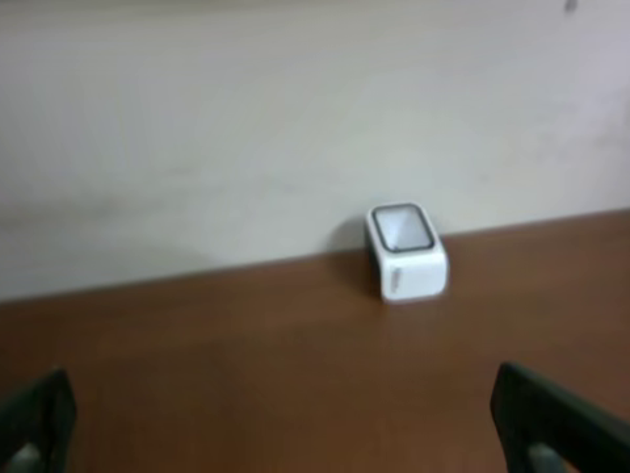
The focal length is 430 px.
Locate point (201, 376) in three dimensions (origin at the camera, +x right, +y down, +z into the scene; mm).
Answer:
(-133, 163, 487)

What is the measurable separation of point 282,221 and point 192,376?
0.26m

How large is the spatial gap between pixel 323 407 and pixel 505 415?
1.295ft

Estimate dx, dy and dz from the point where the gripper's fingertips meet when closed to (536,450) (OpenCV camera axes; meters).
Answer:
(0.047, 0.004, -0.016)

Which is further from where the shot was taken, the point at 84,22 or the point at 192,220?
the point at 192,220

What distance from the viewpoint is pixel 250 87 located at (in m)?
0.53

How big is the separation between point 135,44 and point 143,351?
0.37 m

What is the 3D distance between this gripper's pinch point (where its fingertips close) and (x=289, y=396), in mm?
397

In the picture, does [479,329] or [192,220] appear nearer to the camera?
[479,329]

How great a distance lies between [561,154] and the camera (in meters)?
0.69

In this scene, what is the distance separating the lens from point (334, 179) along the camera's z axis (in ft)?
2.06

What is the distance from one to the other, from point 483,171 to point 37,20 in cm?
62.8

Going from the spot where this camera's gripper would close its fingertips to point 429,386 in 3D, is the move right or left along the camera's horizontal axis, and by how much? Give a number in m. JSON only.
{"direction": "right", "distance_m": 0.133}

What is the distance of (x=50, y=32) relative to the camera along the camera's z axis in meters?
0.46

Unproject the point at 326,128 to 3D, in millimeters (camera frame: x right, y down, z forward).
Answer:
(14, -147, 583)

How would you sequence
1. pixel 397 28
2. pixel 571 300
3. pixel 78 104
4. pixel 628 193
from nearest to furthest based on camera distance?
1. pixel 78 104
2. pixel 397 28
3. pixel 571 300
4. pixel 628 193

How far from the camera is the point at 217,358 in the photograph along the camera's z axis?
0.51m

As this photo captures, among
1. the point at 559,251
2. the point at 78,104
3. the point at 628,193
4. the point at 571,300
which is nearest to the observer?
the point at 78,104

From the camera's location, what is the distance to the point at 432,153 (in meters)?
0.64

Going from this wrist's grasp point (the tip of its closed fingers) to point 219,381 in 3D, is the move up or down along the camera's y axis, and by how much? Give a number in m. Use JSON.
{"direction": "down", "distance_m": 0.133}

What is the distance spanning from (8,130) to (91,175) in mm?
106

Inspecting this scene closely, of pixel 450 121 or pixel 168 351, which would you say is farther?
pixel 450 121

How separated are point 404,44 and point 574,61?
9.96 inches

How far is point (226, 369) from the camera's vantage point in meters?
0.50

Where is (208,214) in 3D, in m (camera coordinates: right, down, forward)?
(-0.157, -0.031, 0.614)

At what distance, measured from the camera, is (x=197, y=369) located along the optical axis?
49.7 centimetres

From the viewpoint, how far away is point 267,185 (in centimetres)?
61.0
